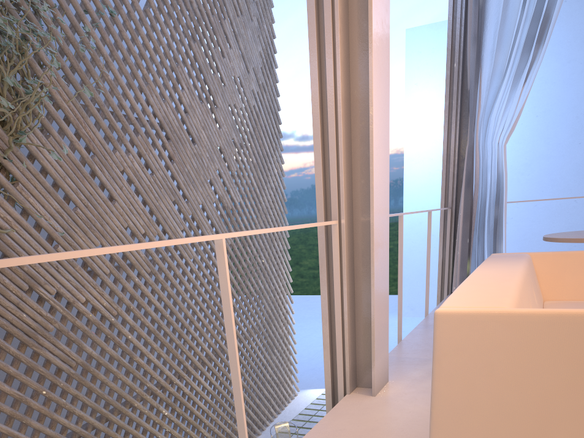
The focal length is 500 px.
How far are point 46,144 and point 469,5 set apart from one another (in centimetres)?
203

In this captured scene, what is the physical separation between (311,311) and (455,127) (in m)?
8.02

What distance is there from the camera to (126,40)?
3.27 metres

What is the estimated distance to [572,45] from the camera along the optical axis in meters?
8.52

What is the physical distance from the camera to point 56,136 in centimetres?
261

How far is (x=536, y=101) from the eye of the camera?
28.5ft

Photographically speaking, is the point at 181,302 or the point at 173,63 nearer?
the point at 181,302

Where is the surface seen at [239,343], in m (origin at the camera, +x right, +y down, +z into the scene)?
(-0.45, 1.01, 4.34)

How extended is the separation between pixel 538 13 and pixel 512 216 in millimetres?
6346

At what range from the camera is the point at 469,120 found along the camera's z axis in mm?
2979

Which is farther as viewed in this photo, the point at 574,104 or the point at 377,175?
the point at 574,104

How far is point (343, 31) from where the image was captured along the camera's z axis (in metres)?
1.45

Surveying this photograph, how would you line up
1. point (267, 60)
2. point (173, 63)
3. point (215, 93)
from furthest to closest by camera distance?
point (267, 60), point (215, 93), point (173, 63)

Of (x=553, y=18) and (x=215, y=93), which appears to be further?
(x=215, y=93)

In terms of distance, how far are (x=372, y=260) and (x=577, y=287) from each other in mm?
697

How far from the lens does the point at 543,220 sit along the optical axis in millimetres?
8587

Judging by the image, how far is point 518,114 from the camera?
3.01 metres

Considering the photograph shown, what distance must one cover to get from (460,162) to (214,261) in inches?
70.6

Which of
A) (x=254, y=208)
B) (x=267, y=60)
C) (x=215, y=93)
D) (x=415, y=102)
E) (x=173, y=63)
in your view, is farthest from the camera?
(x=415, y=102)

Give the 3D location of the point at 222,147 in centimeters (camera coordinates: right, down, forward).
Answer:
(-52, -48, 425)

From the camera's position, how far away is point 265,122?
203 inches

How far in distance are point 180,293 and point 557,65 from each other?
730cm

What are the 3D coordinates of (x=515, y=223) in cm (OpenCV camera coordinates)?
(360, 8, 876)
